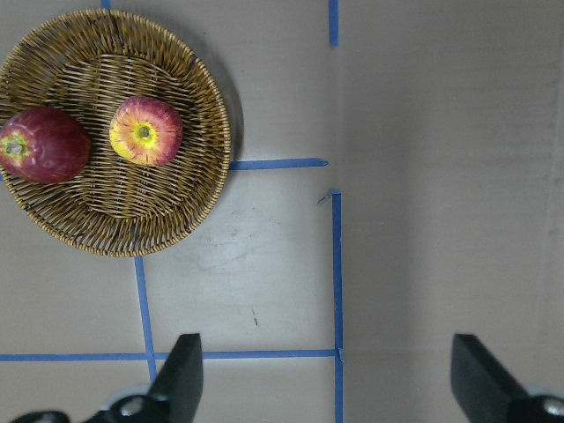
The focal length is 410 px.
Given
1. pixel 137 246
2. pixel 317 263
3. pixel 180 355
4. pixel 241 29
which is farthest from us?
pixel 317 263

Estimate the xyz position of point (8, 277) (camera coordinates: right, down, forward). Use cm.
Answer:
(-35.4, 8.3, 51.5)

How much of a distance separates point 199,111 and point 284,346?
30.8cm

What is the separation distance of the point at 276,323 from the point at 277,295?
3.9 centimetres

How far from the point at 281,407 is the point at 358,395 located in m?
0.104

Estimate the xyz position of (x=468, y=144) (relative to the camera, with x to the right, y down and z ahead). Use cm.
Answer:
(19.7, -7.3, 45.4)

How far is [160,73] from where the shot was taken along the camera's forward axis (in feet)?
1.460

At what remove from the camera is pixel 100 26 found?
417mm

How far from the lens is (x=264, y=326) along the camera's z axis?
0.522 m

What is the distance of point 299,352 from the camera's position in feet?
1.739

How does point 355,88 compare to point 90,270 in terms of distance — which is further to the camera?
point 90,270

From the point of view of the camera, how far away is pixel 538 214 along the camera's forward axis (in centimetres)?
47.2

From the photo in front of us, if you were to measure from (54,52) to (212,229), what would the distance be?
9.92 inches

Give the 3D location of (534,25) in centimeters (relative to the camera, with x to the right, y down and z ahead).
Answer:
(25.1, -19.1, 41.9)

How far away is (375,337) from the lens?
52.1 cm

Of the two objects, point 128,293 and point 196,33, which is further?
point 128,293

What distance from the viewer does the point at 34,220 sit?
45.4 cm

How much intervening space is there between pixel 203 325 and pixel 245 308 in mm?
60

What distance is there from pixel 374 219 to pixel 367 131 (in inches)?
4.02

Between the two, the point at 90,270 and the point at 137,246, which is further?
the point at 90,270

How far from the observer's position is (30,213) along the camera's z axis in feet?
1.489

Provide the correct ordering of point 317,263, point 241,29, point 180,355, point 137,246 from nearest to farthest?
point 180,355 < point 241,29 < point 137,246 < point 317,263

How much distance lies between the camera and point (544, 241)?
0.481 meters
